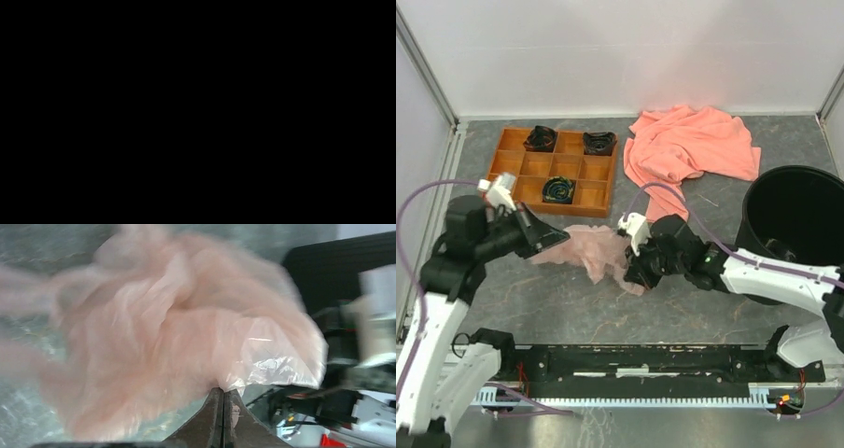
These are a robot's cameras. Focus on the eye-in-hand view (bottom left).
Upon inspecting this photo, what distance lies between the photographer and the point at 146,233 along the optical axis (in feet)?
1.011

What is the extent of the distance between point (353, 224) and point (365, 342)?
655mm

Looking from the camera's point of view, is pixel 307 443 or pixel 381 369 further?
pixel 307 443

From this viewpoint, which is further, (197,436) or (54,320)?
(54,320)

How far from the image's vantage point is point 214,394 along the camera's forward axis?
122 millimetres

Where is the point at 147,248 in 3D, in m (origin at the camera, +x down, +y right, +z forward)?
(-0.089, -0.050, 0.300)

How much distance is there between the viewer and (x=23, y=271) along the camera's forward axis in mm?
241

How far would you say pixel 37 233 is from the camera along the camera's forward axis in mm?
246

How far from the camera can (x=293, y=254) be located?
1.713 feet

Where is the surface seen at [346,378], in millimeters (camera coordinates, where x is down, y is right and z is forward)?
(37, 129, 230)

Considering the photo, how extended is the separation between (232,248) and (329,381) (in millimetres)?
253

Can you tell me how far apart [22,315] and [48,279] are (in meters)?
0.036

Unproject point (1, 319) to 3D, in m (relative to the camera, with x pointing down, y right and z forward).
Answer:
(-0.012, -0.151, 0.233)

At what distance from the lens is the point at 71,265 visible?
0.266 m

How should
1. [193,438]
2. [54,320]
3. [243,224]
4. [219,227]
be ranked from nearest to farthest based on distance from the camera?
[193,438] → [54,320] → [219,227] → [243,224]

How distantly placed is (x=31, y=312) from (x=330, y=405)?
50.1 cm

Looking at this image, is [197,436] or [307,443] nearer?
[197,436]

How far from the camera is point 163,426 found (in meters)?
0.361

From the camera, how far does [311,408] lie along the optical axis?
556 mm

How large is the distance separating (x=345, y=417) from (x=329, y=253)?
0.989 feet

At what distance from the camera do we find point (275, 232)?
19.84 inches

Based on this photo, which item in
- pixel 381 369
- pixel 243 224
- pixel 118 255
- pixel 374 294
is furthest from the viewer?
pixel 243 224

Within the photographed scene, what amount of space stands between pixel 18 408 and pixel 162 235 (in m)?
0.219
